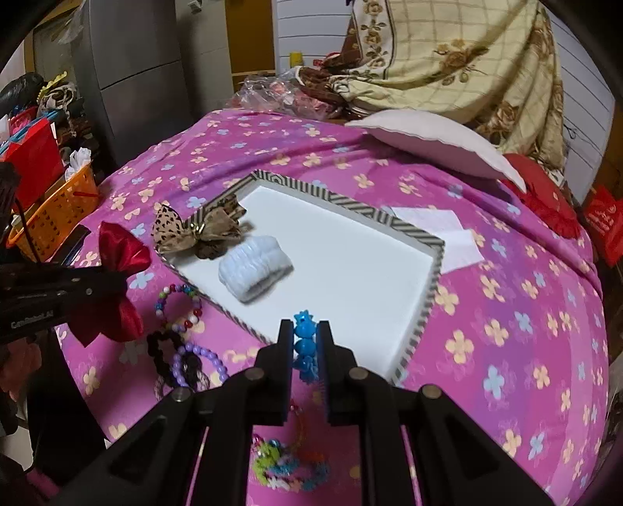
- Keeping the tray at x=425, y=296 where it is, which way must the pale blue ribbed scrunchie be moved to reach it, right or left?
= right
- Is the pale blue ribbed scrunchie wider than 13cm across? (yes/no)
= no
